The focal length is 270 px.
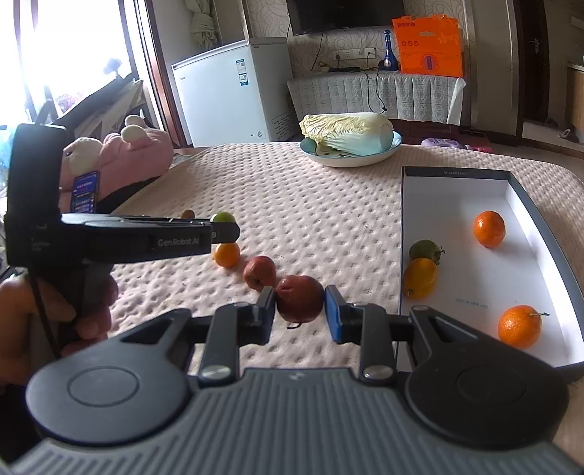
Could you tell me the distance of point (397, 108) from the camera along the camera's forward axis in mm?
1557

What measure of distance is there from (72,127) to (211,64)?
3.887 feet

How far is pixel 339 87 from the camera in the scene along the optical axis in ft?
5.474

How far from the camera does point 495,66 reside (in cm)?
128.1

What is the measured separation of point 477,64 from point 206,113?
7.028 ft

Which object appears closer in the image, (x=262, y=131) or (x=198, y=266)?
(x=198, y=266)

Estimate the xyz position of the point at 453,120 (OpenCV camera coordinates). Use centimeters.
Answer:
(101.6, -72.7, 140.6)

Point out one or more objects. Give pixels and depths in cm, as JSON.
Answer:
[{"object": "orange", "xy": [227, 254], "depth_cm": 31.2}, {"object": "grey box", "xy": [530, 206], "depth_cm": 24.2}, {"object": "pink plush toy", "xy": [122, 152], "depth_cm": 55.0}, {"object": "yellow fruit", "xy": [419, 277], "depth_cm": 21.8}, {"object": "dark red fruit", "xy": [299, 303], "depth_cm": 12.6}]

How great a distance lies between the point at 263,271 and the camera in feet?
0.892

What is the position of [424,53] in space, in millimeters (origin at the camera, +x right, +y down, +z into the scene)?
(794, -1102, 1253)

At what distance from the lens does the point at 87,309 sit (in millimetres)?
151

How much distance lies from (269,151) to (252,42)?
4.704 ft

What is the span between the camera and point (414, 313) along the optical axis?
0.084 meters

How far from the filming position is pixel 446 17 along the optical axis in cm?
99.2

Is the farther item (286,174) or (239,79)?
(239,79)

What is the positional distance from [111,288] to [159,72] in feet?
8.325

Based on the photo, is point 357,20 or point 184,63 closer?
point 357,20

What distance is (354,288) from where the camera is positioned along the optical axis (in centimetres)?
26.3
